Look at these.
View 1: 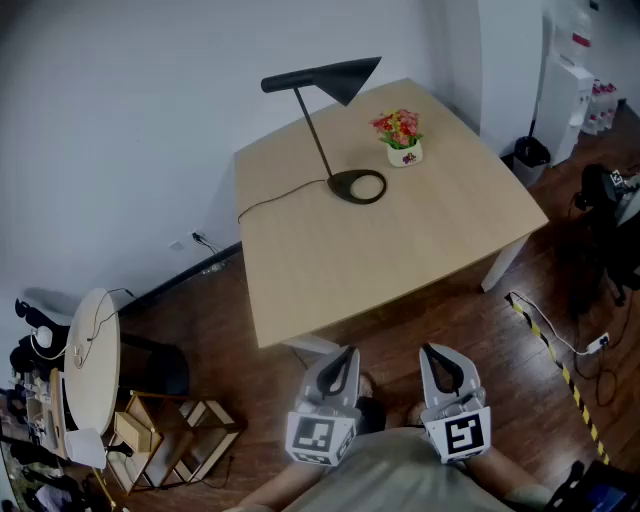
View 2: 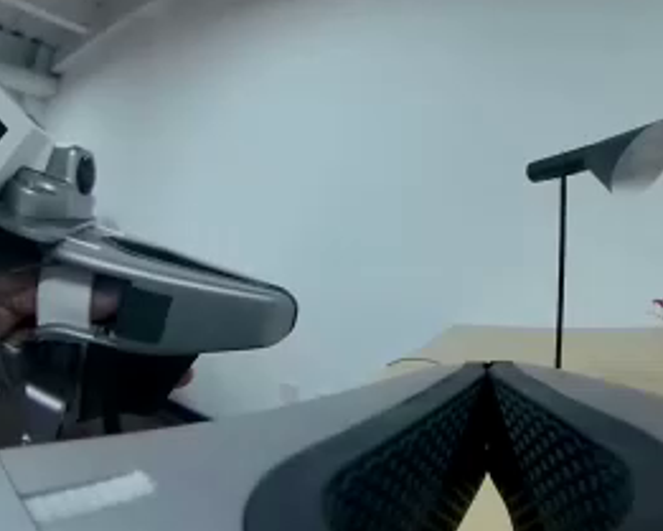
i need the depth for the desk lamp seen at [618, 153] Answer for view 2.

Roughly 39.6 centimeters

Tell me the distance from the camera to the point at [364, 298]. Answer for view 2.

Roughly 147.2 centimeters

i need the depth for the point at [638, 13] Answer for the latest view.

Roughly 78.3 centimeters

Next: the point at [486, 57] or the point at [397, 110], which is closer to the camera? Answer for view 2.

The point at [486, 57]

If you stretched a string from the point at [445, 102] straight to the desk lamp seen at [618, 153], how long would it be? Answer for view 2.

Roughly 93.3 centimeters

